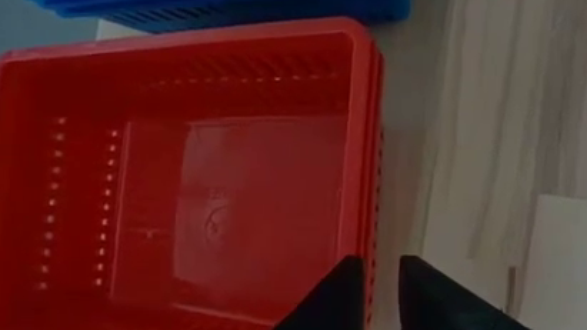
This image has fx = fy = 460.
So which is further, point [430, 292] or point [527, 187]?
point [527, 187]
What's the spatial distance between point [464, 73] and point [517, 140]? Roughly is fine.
around 61 mm
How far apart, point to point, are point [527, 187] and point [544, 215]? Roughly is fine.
around 21 mm
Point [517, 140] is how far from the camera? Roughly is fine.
around 301 mm
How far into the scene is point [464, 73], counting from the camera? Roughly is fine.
around 324 mm
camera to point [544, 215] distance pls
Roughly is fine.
around 286 mm
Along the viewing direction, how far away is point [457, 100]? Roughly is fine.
around 323 mm
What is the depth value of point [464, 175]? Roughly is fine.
around 313 mm
